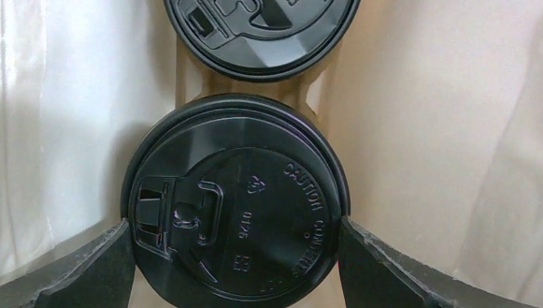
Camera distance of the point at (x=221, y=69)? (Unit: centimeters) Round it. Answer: approx. 13 cm
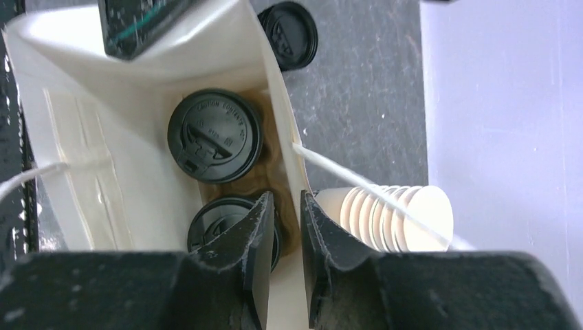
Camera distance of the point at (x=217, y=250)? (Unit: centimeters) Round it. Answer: approx. 8 cm
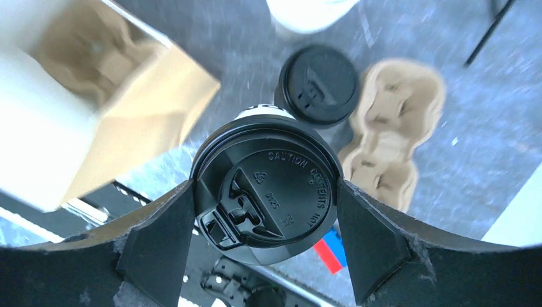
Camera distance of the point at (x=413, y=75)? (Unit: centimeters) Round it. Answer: approx. 34 cm
